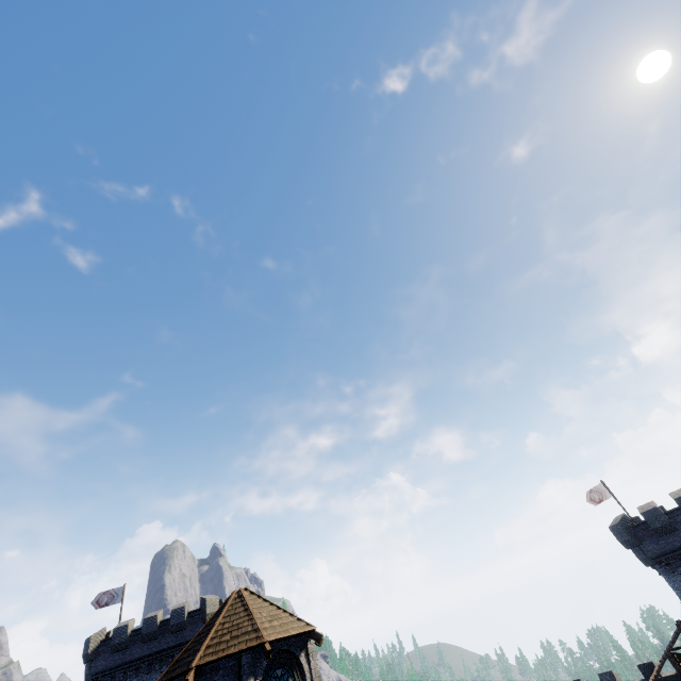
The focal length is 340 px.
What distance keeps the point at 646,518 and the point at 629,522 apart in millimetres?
1437

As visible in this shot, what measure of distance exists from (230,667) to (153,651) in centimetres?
2866

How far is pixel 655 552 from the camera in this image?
87.2 ft

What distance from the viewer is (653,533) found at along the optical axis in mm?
27031

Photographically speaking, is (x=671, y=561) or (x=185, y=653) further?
(x=671, y=561)

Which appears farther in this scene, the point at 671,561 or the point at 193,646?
the point at 671,561

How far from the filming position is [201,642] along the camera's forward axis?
12891 mm

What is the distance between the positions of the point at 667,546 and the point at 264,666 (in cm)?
3169

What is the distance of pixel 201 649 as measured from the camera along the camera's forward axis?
39.7 feet

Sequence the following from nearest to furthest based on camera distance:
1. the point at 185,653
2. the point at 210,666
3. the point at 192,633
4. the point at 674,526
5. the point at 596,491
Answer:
the point at 210,666 → the point at 185,653 → the point at 674,526 → the point at 192,633 → the point at 596,491

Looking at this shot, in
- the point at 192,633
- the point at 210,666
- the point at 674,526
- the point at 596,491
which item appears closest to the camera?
the point at 210,666

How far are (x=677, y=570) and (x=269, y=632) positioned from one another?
105 feet

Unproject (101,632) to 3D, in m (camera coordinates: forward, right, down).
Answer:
(31.75, -22.27, 27.24)

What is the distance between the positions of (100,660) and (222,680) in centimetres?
3093

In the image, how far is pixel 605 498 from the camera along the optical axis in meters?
34.5

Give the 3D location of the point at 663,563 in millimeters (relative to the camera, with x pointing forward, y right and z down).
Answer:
(26469, 25104, 17329)

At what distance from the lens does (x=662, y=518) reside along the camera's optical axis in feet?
87.5

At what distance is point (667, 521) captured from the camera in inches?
1040

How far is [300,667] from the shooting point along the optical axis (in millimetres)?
13047

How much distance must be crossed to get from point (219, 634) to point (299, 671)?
3.35 metres

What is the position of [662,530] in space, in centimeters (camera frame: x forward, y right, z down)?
(2652, 2507, 1479)

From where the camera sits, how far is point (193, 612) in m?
32.8
